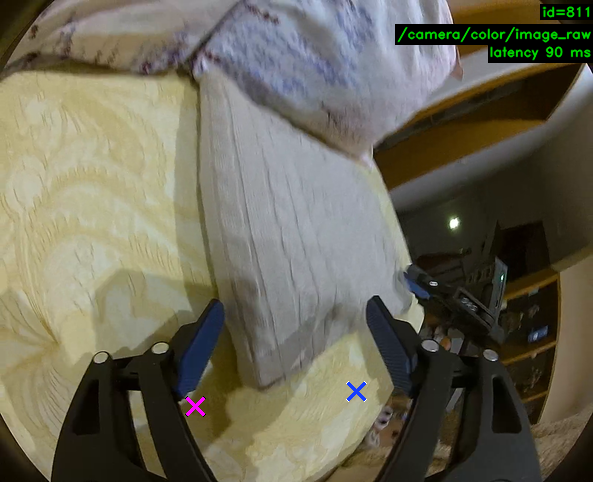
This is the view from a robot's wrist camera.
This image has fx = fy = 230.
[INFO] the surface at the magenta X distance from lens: 9.8 cm.
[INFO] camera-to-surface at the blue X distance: 21.2 cm.
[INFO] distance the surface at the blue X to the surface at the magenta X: 18.5 cm.
